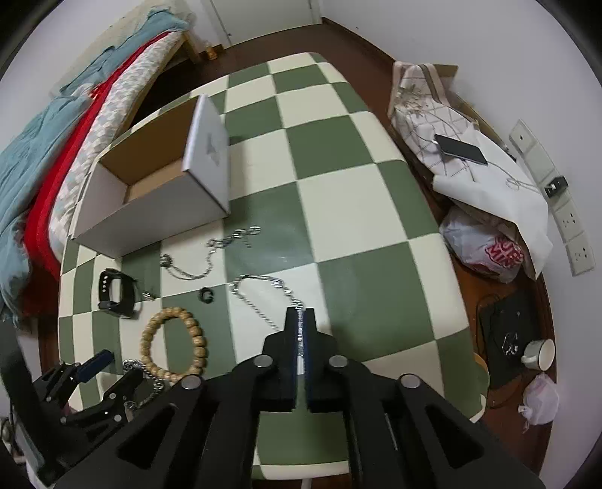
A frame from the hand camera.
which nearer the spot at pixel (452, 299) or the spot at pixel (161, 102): spot at pixel (452, 299)
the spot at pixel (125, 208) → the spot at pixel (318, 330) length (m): 0.182
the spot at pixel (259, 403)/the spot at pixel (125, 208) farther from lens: spot at pixel (125, 208)
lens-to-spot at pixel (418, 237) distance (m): 0.165
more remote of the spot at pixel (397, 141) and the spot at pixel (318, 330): spot at pixel (397, 141)
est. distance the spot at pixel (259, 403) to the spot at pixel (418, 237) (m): 0.159
